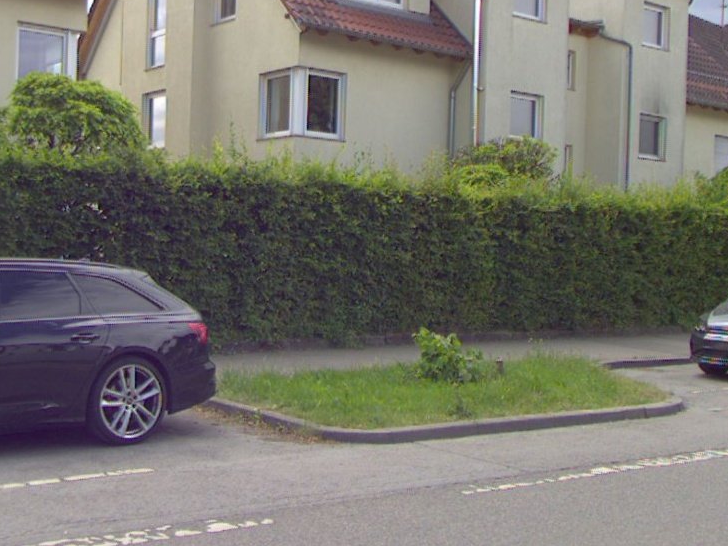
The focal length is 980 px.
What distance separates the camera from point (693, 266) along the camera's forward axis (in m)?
21.6

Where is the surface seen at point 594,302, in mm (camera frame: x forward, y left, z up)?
(19401, -4153, -519)

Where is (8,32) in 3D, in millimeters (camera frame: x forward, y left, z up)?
(16271, 6148, 4029)

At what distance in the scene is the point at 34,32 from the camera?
59.6ft

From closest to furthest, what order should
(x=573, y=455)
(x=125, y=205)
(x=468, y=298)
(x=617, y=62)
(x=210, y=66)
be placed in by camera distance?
(x=573, y=455) → (x=125, y=205) → (x=468, y=298) → (x=210, y=66) → (x=617, y=62)

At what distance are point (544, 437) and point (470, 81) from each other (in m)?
15.8

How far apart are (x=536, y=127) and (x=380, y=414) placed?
1688 centimetres

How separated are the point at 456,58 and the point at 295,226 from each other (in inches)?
411

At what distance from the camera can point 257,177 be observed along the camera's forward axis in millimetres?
14027

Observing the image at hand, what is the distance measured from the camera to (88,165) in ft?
39.9

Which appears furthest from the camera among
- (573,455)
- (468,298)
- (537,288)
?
(537,288)

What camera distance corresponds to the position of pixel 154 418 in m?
8.43

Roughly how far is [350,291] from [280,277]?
146cm

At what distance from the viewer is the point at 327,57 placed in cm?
2135

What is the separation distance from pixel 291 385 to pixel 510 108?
17157 millimetres

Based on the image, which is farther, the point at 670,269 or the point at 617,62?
the point at 617,62

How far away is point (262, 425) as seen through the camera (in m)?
8.34

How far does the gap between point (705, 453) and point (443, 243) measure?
8738 mm

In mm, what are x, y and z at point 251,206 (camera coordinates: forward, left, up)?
(14398, 1668, 945)

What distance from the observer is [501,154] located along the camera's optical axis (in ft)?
63.8

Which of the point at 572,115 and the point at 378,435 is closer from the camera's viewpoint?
the point at 378,435

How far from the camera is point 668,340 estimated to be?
1757 centimetres
